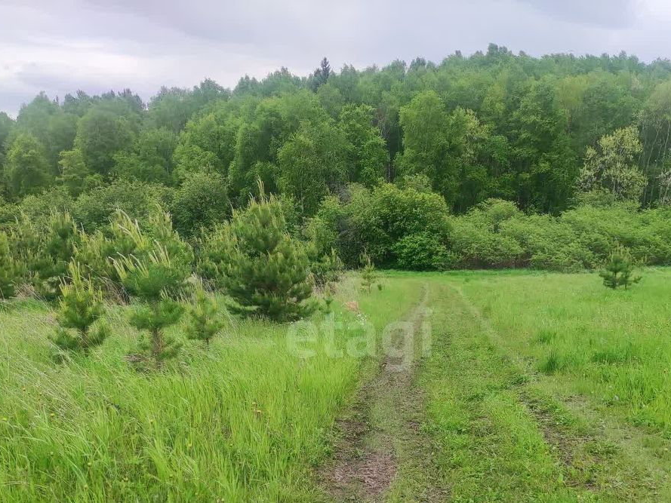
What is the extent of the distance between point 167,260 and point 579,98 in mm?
69561

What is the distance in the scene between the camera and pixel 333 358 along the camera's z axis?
7958 mm

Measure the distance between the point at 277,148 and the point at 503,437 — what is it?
60964mm

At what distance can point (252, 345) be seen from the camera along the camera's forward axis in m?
8.35

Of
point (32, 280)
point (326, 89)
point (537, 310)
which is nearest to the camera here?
point (537, 310)

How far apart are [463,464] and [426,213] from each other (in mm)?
39975

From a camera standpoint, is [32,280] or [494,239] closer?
[32,280]

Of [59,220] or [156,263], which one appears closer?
[156,263]

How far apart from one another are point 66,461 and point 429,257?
37809mm

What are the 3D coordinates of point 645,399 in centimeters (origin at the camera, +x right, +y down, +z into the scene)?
(442, 210, 556)

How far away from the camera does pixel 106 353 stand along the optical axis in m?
8.32

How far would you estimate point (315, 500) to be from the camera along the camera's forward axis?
4.20m

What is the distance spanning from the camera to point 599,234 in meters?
36.7

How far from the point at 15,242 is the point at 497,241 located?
35833mm

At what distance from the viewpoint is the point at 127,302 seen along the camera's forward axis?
16.5 meters

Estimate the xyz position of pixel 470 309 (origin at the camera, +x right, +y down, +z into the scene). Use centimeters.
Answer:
(501, 214, 1481)

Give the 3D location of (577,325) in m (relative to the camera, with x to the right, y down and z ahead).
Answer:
(5.96, 1.82, 9.73)

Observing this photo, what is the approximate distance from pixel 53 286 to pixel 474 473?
16.4 m

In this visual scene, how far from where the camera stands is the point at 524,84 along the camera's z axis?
64.0 metres

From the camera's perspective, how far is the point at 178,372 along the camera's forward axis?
21.9 ft

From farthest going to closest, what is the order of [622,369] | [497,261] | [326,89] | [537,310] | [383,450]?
[326,89]
[497,261]
[537,310]
[622,369]
[383,450]

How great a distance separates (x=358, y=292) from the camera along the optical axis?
60.0 feet

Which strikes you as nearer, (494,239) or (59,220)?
(59,220)
